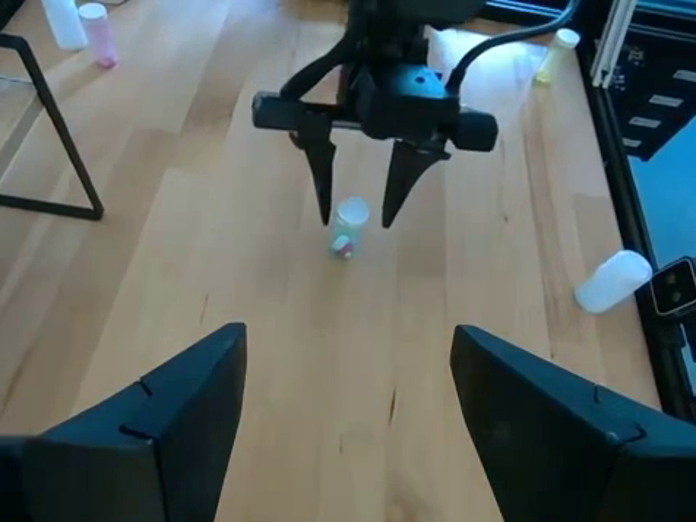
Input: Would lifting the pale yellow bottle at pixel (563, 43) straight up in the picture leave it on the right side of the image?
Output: yes
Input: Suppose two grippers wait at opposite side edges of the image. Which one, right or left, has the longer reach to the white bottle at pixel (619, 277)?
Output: left
